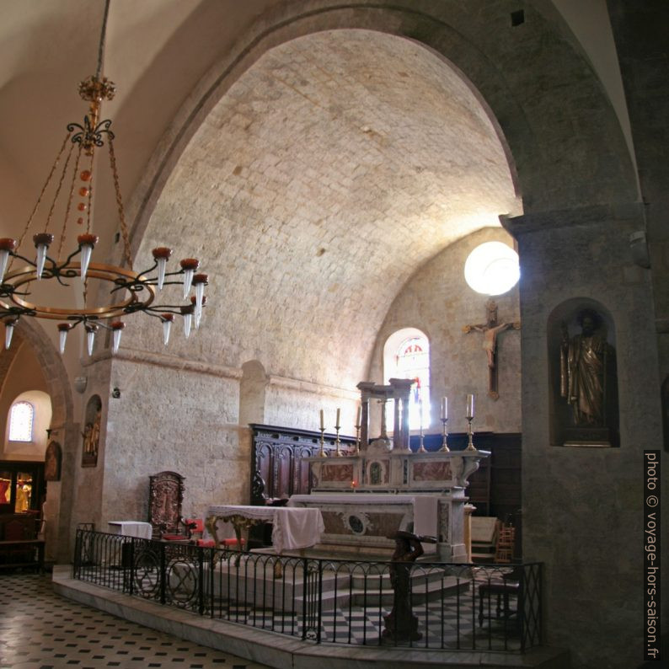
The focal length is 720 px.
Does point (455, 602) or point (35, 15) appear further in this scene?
point (35, 15)

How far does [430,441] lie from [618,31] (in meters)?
12.7

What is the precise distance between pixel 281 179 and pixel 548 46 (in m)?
7.33

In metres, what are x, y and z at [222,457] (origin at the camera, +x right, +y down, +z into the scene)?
(-2.24, 2.47, 14.35)

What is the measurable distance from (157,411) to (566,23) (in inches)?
387

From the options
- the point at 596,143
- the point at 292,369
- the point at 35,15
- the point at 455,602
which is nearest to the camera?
the point at 596,143

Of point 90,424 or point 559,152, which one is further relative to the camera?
point 90,424

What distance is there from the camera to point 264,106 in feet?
39.4

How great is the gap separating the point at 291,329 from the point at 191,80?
5.71 meters

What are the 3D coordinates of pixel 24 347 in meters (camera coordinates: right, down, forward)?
(-8.32, 0.35, 19.20)

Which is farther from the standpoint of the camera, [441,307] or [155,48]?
[441,307]

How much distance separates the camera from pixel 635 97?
15.7 ft

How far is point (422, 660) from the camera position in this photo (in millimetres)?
5617

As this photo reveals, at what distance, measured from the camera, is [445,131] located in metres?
12.2

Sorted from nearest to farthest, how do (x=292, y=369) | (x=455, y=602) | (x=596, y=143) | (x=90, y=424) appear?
1. (x=596, y=143)
2. (x=455, y=602)
3. (x=90, y=424)
4. (x=292, y=369)

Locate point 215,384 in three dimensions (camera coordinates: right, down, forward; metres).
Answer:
(-2.39, 1.01, 14.38)

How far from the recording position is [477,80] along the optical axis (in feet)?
24.0

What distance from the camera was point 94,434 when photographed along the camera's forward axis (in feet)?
43.0

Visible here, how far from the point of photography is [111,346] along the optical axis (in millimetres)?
13023

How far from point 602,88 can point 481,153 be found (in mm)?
6019

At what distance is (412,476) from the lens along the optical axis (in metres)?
11.1

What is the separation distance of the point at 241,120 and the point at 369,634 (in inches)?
341

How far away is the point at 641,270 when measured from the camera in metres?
6.31
